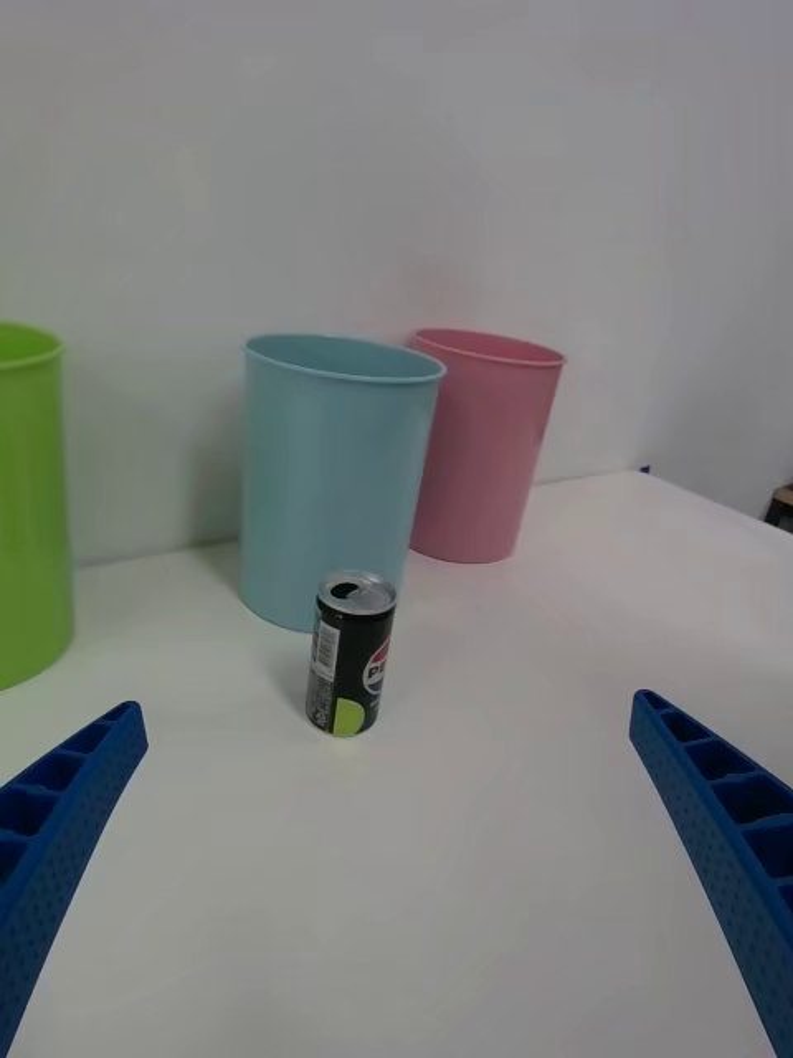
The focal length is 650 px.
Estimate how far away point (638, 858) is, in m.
0.377
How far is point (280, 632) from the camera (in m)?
0.550
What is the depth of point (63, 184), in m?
0.470
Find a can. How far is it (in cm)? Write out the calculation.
Pixel: (351, 640)
Edge pixels: (337, 734), (360, 572)
Size in the image = sqrt((360 - 337)^2 + (734 - 572)^2) = 164 px
True size: about 11.1 cm
Distance from the camera = focal length * true size / size in the image = 650 * 11.1 / 164 = 44.0 cm
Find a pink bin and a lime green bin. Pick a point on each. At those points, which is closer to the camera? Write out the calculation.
Pink bin: at (494, 409), depth: about 63.0 cm
Lime green bin: at (33, 538), depth: about 41.9 cm
Compare the depths: 41.9 < 63.0
Closer: lime green bin
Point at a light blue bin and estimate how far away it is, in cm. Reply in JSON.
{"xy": [331, 453], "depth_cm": 48.2}
